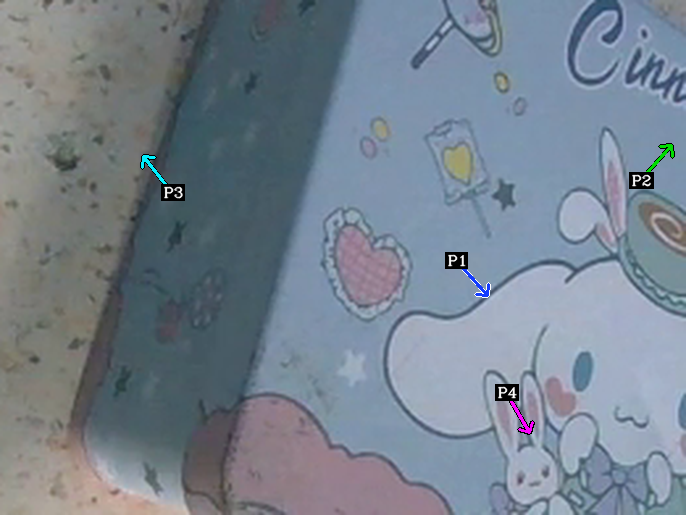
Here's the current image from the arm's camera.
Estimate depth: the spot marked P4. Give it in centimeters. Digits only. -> 19.6
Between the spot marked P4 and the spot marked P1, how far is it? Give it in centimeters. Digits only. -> 2.8
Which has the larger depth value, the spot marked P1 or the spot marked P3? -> spot marked P3
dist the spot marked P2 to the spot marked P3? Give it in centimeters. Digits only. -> 11.8
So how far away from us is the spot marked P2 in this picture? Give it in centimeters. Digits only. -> 22.1
